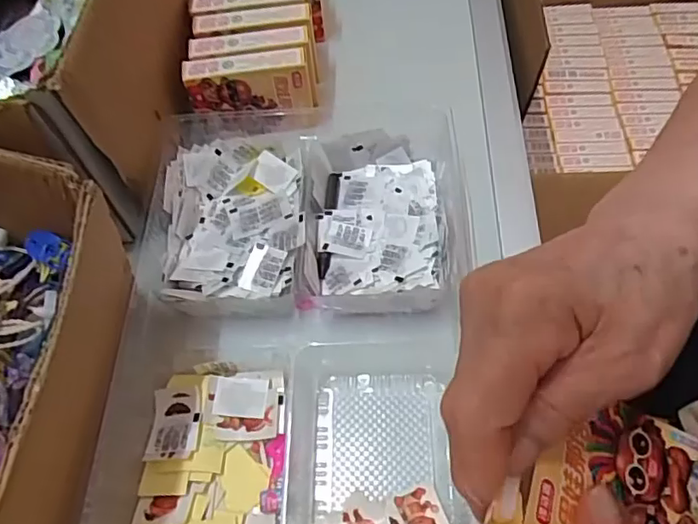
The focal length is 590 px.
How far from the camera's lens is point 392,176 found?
43.2cm

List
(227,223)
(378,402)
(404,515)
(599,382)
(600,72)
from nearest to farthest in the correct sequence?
(599,382), (404,515), (378,402), (227,223), (600,72)

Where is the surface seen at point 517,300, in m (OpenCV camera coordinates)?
(0.055, 0.013, 0.192)

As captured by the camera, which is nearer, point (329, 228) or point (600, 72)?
point (329, 228)

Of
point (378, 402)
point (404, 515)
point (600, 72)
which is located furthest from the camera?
point (600, 72)

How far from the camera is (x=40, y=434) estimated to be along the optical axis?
240 millimetres

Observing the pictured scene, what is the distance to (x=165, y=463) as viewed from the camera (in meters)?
0.340

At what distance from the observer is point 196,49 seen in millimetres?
441

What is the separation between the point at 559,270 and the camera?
0.651 feet

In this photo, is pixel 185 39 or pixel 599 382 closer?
pixel 599 382

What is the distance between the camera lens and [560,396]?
19.9 cm

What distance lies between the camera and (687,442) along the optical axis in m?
0.243

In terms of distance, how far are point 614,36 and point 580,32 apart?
49 mm

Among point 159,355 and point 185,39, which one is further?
point 185,39

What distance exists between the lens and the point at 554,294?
0.192 m

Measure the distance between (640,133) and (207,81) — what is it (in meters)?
0.598

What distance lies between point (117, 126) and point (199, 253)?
0.316ft

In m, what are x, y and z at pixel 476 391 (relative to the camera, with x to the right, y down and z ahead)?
(0.041, 0.042, 0.189)

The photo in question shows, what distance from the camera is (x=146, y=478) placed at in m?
0.340

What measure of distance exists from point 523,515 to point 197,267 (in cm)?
26.5

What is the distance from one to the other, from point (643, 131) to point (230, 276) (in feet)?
2.078

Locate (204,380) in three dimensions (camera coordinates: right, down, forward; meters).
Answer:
(-0.090, 0.074, 0.368)

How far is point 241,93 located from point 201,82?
30 mm
